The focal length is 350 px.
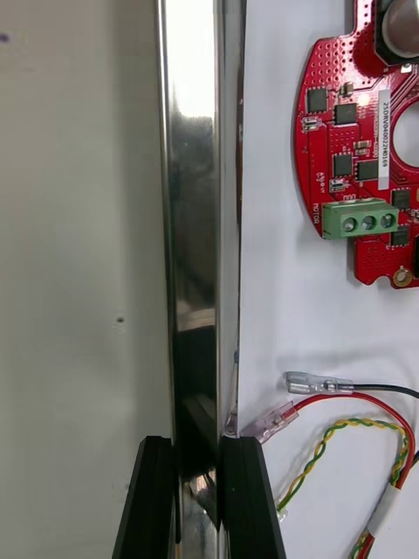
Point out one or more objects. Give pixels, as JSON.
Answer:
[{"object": "circuit board", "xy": [349, 156]}, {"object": "metal tray", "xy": [197, 217]}]

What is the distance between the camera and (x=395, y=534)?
144 mm

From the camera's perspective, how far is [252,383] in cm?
12.0
